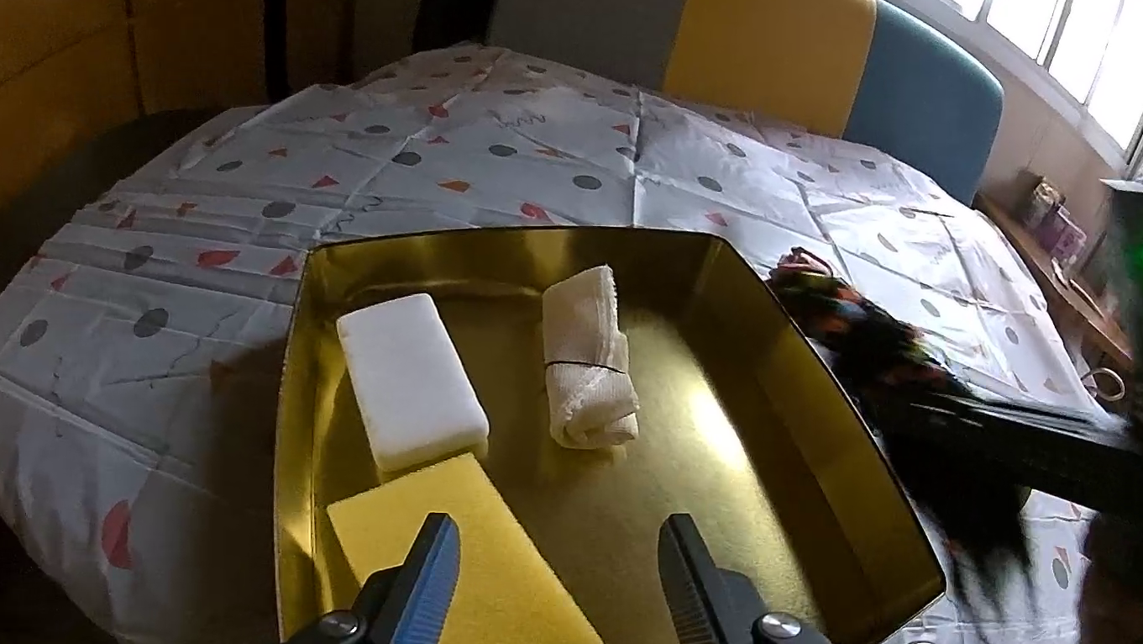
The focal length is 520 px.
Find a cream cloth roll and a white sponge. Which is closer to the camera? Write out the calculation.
Cream cloth roll: pixel (585, 351), depth: about 27.3 cm
White sponge: pixel (422, 412), depth: about 24.2 cm
Compare the depths: 24.2 < 27.3
Answer: white sponge
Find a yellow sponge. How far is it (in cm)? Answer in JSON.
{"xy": [516, 629], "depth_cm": 17.3}
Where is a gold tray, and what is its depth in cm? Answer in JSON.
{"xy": [753, 443], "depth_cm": 28.9}
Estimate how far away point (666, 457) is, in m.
0.274
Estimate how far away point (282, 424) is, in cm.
19.1
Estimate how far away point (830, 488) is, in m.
0.260
